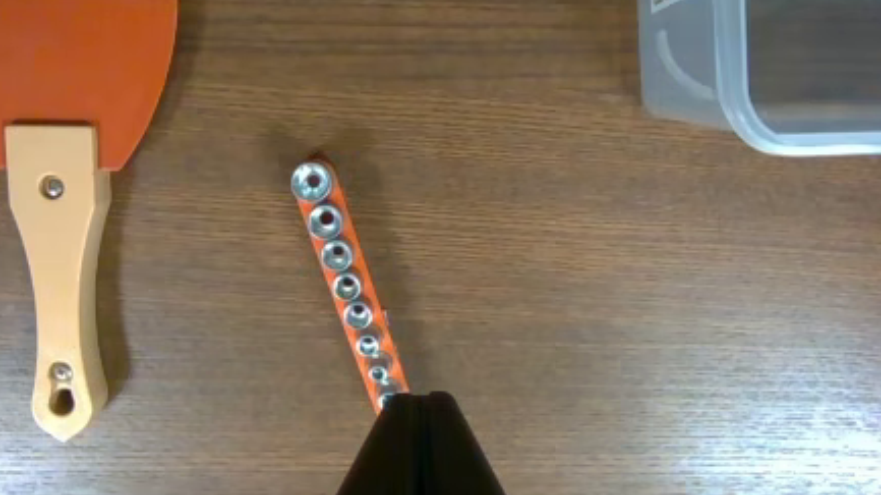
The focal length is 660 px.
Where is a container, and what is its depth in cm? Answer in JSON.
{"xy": [861, 72], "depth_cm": 28.3}
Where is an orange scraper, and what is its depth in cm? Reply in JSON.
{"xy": [47, 56], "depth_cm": 25.5}
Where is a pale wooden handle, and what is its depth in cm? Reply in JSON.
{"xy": [55, 178], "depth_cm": 25.9}
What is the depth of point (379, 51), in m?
0.27
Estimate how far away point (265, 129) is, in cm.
27.5
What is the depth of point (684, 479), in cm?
30.0
